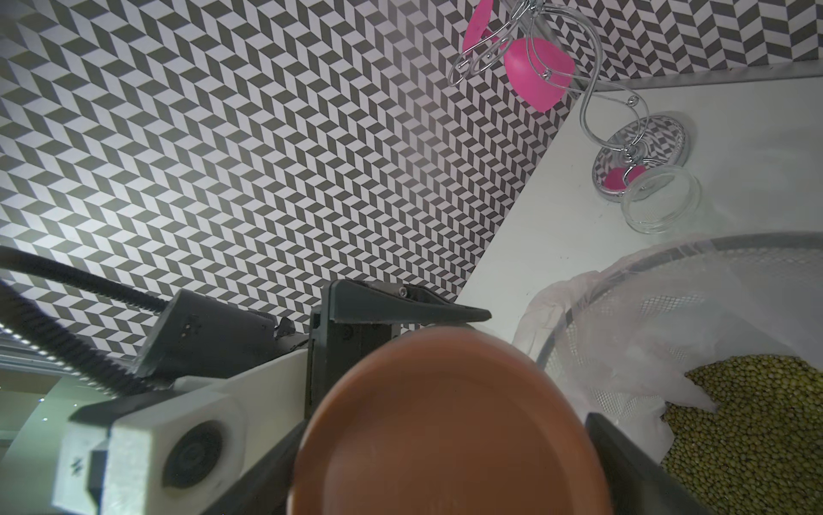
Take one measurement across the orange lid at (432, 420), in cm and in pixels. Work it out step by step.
Physical size ≈ 7.0 cm
Edge pixels: (310, 420), (579, 420)
Size in the image = 579 - 310 = 269 px
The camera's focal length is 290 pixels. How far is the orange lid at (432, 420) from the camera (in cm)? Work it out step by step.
Distance = focal length × physical size / size in the image = 290 × 7.0 / 269 = 7.5 cm
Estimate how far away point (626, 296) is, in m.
0.210
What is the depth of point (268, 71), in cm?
49.2
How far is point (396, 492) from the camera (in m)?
0.076
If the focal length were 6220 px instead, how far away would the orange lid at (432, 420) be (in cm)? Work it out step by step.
Distance = focal length × physical size / size in the image = 6220 × 7.0 / 269 = 161.9 cm
